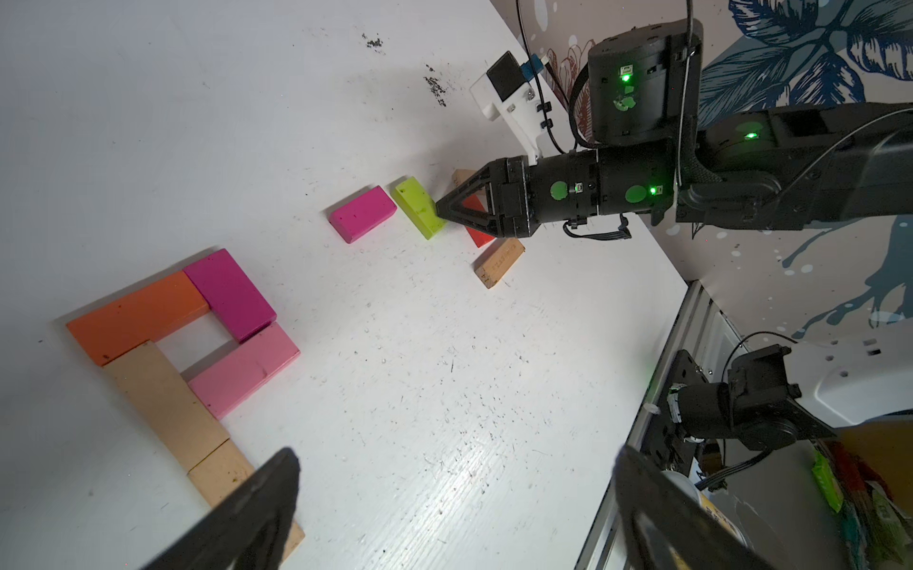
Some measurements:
**In gripper-forward terms, how far away is the lime green block at (x=418, y=207) from the tips?**
26.9 cm

**Side offset from my fingertips to the lime green block at (x=418, y=207)?**
3.8 cm to the left

**What forward distance along the gripper's axis separates the fingertips from the orange block at (x=137, y=316)?**
10.5 cm

**How far the fingers are from the light pink block at (x=246, y=374)?**
18.4 cm

**Which side of the fingers is the orange block at (x=137, y=316) on, and how far over?**
19.6 cm to the left

